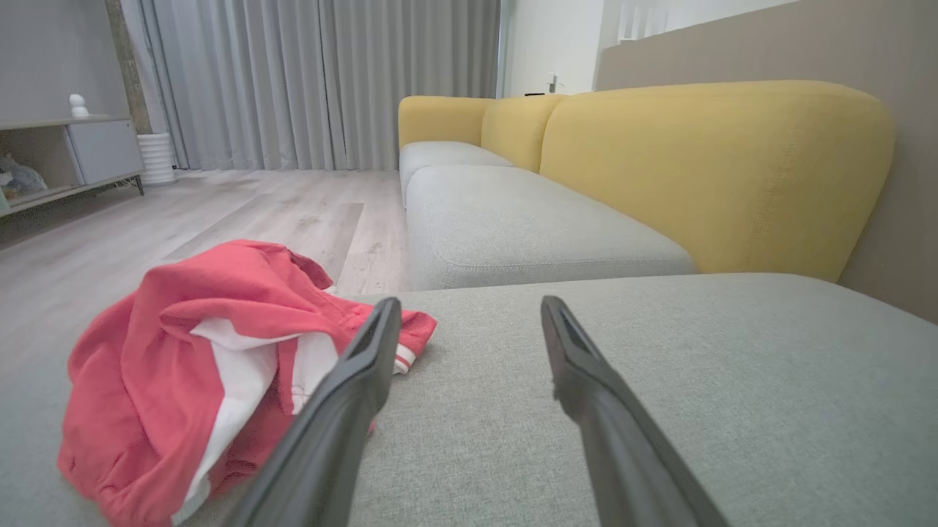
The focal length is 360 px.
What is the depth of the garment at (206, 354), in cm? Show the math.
Actual size ≈ 18.2 cm
Edges: (94, 499), (288, 249)
Apparent size = √((288 - 94)² + (499 - 249)²) = 316 px
Depth = focal length × actual size / apparent size = 360 × 18.2 / 316 = 20.7 cm
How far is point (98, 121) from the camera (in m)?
1.865
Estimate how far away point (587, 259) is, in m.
0.662
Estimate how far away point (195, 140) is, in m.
3.059
